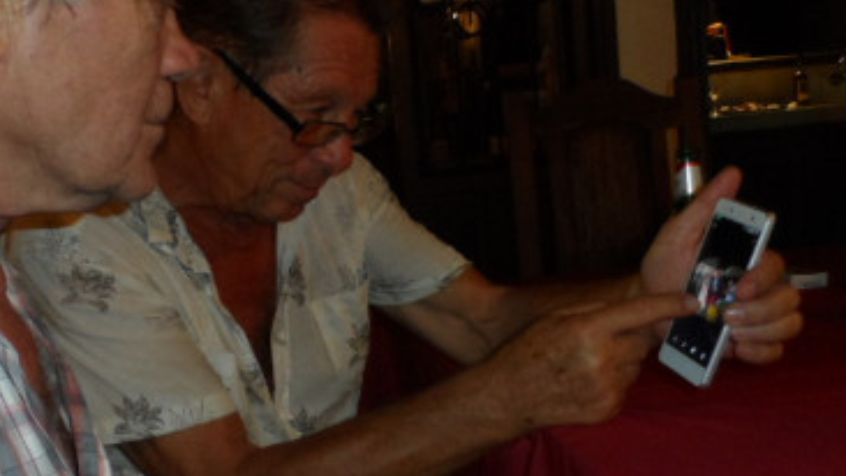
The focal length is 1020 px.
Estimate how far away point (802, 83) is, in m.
4.866
